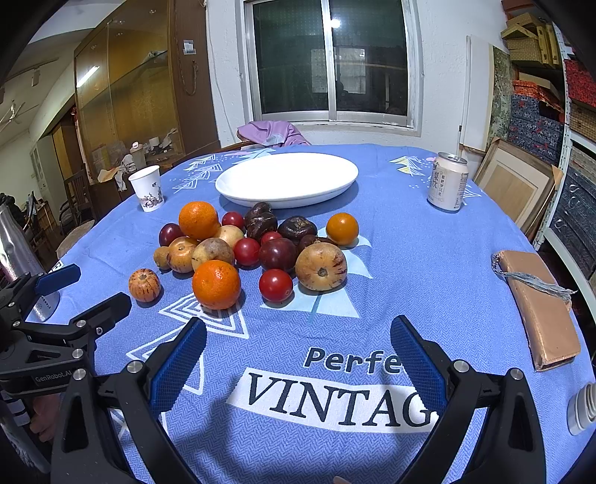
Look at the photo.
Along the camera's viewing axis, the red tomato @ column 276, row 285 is 7.8 in out.
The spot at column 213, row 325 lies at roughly 7.6 in from the camera.
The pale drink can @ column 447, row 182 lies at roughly 11.7 in from the camera.
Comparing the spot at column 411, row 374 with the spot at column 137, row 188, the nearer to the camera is the spot at column 411, row 374.
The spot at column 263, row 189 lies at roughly 16.1 in from the camera.
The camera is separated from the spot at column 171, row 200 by 17.1 in.
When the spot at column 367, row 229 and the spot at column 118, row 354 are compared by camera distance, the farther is the spot at column 367, row 229.
